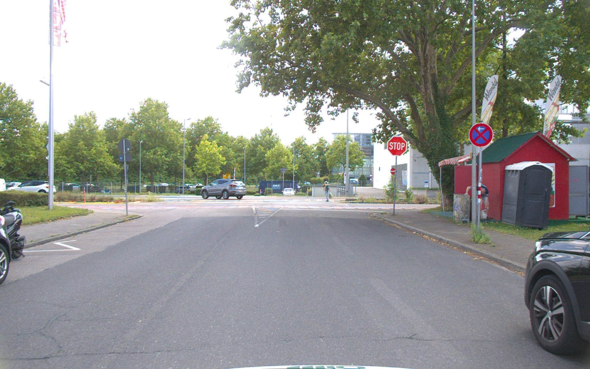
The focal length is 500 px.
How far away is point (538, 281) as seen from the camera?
495cm

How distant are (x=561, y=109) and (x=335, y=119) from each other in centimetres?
1210

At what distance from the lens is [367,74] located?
31.8 m

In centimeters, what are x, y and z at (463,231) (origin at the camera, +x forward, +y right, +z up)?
(1501, 496, -145)

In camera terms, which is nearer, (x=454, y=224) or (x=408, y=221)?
(x=454, y=224)

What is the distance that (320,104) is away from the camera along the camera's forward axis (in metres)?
28.6

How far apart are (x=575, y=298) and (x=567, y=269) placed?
0.25 m

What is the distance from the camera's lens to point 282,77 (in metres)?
25.9

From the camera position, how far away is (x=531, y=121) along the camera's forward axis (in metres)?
23.8

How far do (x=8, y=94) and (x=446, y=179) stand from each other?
72990mm

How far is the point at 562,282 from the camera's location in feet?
15.2

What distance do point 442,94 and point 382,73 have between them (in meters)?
10.4

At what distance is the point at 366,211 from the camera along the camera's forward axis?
26520 millimetres

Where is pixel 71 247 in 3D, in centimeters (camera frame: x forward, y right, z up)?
(1193, -548, -150)

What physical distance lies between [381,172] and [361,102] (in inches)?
1974

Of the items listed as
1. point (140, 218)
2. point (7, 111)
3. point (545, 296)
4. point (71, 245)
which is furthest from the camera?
point (7, 111)

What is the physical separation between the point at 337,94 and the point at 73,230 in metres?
14.8

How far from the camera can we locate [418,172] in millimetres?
61130

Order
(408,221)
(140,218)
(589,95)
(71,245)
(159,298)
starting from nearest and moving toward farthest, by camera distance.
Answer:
(159,298), (71,245), (408,221), (140,218), (589,95)

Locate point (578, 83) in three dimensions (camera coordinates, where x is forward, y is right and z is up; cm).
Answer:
(2343, 1317, 440)

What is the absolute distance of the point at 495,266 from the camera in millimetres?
9721

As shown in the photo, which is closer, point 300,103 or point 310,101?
point 300,103

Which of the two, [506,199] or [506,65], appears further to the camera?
[506,65]
